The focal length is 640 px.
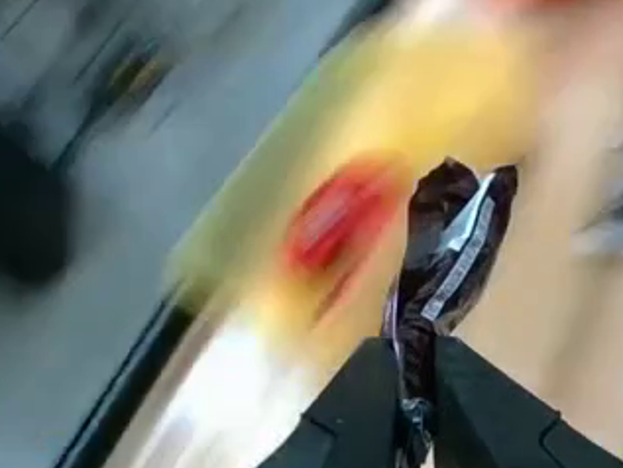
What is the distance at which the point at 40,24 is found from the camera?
10.809ft

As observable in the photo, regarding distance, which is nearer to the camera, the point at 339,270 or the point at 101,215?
the point at 339,270

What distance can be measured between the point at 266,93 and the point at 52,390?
1.23m

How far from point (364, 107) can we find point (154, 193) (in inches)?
80.09

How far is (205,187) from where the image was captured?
2188 millimetres

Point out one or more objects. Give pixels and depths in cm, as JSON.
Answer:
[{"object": "dark bar", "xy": [447, 250], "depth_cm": 11.1}]

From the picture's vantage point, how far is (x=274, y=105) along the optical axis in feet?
7.47

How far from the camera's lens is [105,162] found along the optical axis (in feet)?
8.93

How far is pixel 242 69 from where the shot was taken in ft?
8.44

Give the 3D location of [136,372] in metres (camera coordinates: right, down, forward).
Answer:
(-0.107, 0.086, 0.397)

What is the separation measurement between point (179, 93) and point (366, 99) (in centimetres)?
245.7

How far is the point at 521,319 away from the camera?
0.960ft

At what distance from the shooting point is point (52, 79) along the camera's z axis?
327.1cm

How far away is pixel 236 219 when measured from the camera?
0.37 meters

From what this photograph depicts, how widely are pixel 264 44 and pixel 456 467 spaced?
2.65 metres

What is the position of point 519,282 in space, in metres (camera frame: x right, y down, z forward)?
(0.102, 0.024, 0.305)

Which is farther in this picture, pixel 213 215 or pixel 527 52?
pixel 527 52

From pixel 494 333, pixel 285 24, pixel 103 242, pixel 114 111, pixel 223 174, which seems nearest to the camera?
pixel 494 333
